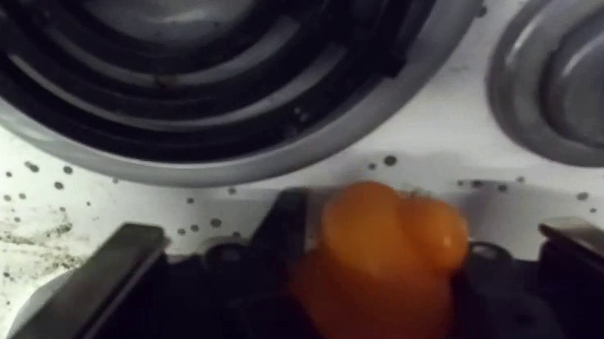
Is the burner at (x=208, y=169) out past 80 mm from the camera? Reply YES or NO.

YES.

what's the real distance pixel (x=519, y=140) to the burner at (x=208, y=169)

Around 75 mm.

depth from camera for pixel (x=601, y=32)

Around 129 mm.

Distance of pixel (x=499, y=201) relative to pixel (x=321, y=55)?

Around 68 mm.

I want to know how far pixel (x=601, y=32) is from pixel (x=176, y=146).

Around 95 mm.

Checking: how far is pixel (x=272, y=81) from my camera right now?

Around 135 mm.

